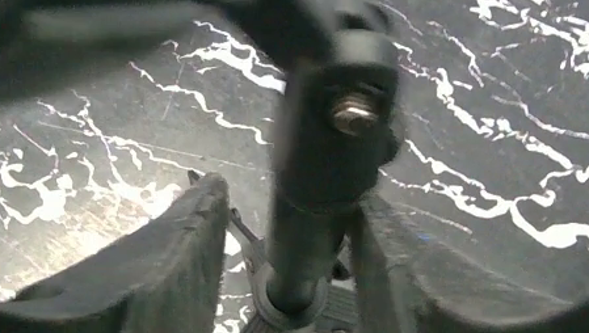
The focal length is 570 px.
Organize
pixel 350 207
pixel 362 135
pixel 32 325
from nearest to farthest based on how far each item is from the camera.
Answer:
pixel 32 325 → pixel 362 135 → pixel 350 207

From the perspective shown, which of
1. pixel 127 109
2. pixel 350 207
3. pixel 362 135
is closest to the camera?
pixel 362 135

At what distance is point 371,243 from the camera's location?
0.103 metres

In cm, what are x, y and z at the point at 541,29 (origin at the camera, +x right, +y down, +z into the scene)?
(16.5, -9.2, 37.2)

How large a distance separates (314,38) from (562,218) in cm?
26.1

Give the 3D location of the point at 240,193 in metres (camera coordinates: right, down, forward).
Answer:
(-0.027, 0.013, 0.288)

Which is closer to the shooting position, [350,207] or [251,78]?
[350,207]

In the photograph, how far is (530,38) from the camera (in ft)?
1.204

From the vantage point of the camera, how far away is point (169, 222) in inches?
4.32

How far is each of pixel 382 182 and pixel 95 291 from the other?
0.235m

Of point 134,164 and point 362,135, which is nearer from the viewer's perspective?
point 362,135

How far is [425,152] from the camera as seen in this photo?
312mm

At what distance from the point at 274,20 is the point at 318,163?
0.031 metres

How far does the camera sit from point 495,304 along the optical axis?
0.069 metres

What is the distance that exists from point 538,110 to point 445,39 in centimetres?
7.2

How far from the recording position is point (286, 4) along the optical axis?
3.11 inches

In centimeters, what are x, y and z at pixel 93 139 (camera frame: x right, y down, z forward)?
(-10.5, -1.4, 29.5)

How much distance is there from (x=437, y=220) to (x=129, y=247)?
219 mm

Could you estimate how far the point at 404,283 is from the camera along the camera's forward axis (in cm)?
8.1

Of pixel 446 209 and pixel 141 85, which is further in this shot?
pixel 141 85

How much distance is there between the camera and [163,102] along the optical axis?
12.27 inches

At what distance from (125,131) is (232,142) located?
57 millimetres

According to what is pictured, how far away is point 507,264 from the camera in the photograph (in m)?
0.283
